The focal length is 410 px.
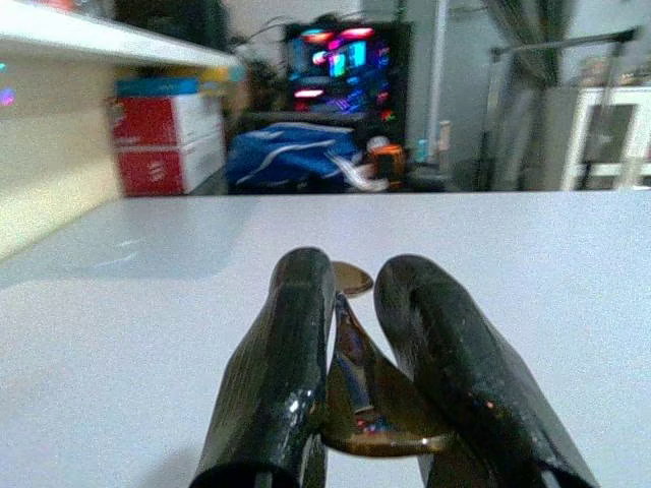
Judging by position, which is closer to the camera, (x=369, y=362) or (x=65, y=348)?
(x=369, y=362)

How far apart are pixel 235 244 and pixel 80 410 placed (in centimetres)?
33.1

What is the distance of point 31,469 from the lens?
9.68 inches

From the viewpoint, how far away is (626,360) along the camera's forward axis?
344 millimetres

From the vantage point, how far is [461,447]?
6.0 centimetres

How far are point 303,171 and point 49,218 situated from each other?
1.569 ft

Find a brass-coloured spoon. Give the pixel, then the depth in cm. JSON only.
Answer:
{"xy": [356, 381], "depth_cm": 7.2}

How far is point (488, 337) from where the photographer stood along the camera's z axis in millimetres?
66

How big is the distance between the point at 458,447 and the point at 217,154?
1070mm

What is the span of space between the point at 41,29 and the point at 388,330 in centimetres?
45.6

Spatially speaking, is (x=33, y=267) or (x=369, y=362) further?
(x=33, y=267)

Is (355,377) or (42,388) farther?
(42,388)

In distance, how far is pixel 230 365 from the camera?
0.068 metres

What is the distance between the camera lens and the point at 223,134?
43.74 inches

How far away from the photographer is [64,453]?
255mm

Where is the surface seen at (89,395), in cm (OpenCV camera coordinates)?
(-17.3, 11.5, 30.2)

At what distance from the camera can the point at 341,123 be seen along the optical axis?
3.625ft

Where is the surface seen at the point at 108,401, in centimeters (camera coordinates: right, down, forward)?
(-15.6, 11.6, 29.7)
